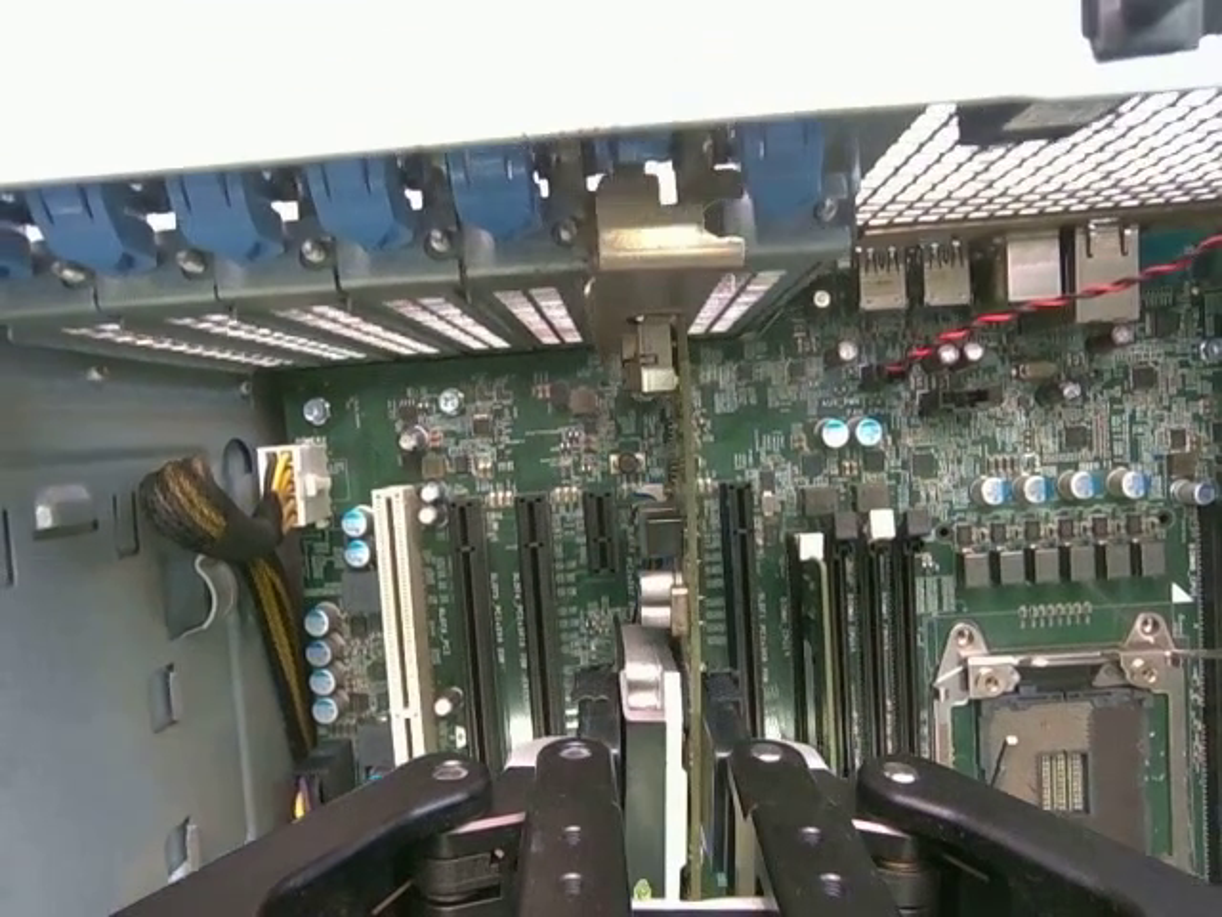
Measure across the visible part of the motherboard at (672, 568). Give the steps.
Physical size ≈ 27.5 cm
Edges: (304, 568), (1207, 568)
Apparent size = 1207 - 304 = 903 px
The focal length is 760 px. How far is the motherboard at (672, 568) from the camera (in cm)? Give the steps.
Distance = focal length × physical size / apparent size = 760 × 27.5 / 903 = 23.1 cm
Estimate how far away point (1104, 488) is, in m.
0.224
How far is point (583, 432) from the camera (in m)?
0.228
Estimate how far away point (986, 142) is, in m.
0.100
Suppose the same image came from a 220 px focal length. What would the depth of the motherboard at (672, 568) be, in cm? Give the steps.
Distance = focal length × physical size / apparent size = 220 × 27.5 / 903 = 6.7 cm
